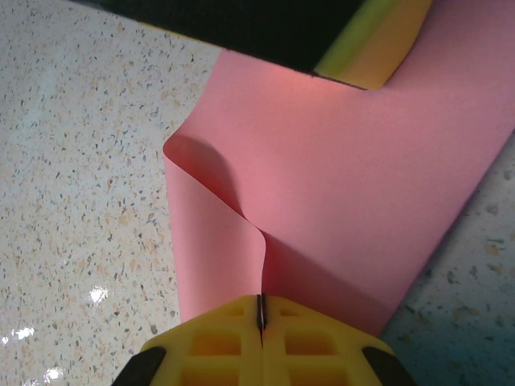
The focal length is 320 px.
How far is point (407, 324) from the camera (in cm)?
7.7
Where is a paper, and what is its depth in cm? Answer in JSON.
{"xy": [346, 178], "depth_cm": 8.9}
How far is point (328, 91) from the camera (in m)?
0.094
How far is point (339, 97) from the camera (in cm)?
9.2
